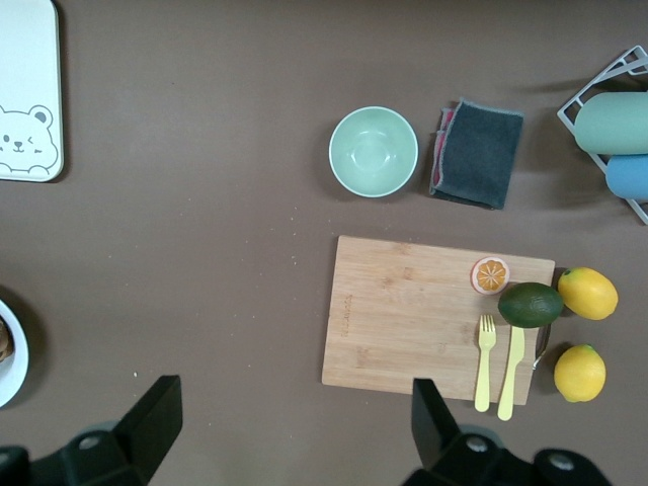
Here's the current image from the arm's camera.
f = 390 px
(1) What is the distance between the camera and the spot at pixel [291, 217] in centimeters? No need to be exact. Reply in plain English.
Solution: About 60 centimeters from the camera.
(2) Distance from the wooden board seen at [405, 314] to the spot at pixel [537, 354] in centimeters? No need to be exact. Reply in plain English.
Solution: I get 23 centimeters.
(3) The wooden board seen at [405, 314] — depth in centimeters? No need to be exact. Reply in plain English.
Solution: About 60 centimeters from the camera.
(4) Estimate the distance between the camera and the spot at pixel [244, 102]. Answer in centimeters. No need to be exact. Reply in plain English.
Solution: The spot at pixel [244, 102] sits about 57 centimeters away.
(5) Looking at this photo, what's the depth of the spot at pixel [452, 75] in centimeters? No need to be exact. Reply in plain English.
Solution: About 56 centimeters from the camera.
